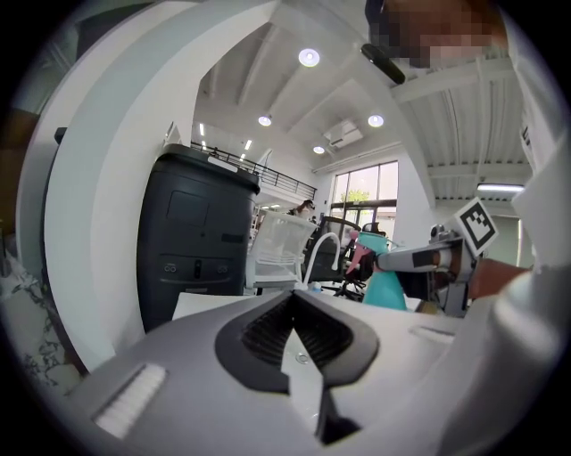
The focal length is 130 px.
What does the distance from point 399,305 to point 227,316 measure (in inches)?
8.61

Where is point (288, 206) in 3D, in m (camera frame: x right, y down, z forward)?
(0.006, -1.045, 6.792)

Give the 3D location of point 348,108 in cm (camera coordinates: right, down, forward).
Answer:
(204.4, -406.2, 347.7)

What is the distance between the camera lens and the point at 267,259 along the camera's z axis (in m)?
0.92

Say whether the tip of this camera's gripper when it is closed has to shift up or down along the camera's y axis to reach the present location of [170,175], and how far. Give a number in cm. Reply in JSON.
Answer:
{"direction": "up", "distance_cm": 25.4}

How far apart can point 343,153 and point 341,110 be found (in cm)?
197.3

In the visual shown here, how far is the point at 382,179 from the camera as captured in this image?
449.8 centimetres

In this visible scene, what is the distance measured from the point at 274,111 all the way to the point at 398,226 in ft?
20.66

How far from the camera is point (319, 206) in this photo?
686.4 cm

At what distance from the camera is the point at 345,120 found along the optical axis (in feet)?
13.02

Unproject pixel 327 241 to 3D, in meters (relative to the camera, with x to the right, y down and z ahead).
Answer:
(0.339, 0.132, 1.128)

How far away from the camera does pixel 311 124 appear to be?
472.1 centimetres

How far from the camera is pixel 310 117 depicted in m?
4.36

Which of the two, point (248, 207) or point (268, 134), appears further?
point (268, 134)

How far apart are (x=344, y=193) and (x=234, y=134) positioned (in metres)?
5.61

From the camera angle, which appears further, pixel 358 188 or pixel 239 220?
pixel 358 188

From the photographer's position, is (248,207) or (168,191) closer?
(168,191)

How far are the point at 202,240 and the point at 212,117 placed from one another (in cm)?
618.0

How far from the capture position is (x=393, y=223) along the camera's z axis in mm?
4081

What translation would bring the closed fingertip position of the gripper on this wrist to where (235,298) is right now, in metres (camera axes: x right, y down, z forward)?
(-0.206, 0.216, 0.336)

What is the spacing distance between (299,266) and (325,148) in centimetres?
626.3

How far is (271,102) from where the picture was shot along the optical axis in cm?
421.1

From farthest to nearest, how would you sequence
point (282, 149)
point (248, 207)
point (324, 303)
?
point (282, 149), point (248, 207), point (324, 303)

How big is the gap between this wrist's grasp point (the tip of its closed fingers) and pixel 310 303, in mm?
26

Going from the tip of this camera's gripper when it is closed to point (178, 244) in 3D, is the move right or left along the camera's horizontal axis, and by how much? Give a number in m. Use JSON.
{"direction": "left", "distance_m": 0.443}

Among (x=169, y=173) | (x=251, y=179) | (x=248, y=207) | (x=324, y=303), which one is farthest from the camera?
(x=248, y=207)

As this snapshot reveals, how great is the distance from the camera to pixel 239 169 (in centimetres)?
52.9
